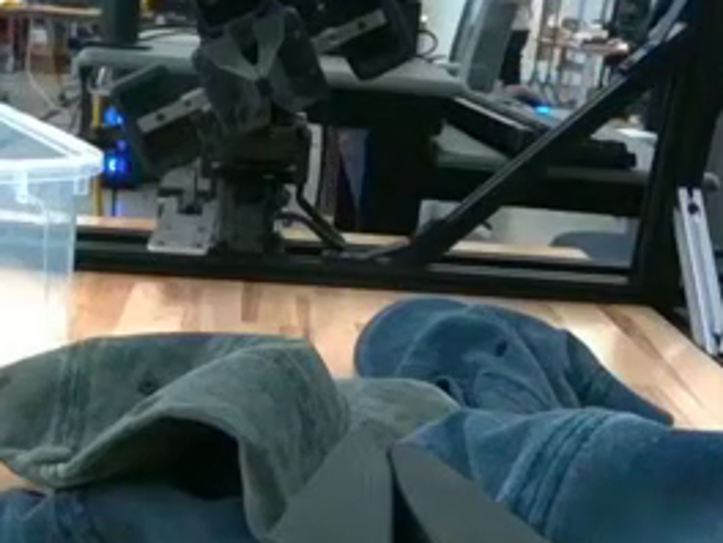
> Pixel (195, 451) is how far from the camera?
~34 centimetres.
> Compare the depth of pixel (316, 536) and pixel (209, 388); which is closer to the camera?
Pixel (316, 536).
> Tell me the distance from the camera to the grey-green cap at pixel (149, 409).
~31 centimetres.
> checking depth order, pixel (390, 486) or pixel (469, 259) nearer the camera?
Pixel (390, 486).
